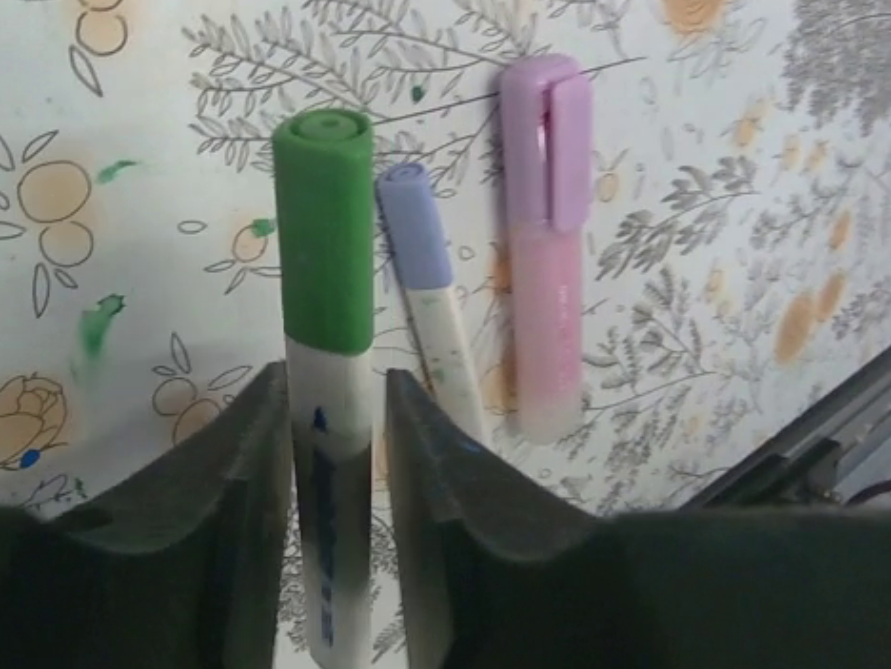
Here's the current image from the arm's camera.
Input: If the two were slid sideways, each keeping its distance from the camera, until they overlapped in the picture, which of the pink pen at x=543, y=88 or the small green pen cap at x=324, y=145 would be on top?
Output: the small green pen cap
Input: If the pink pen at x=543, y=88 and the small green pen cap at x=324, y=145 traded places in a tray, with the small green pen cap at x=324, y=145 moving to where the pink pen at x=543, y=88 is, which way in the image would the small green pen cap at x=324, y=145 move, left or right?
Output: right
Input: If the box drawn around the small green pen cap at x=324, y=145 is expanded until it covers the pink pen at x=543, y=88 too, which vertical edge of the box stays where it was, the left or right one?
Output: left
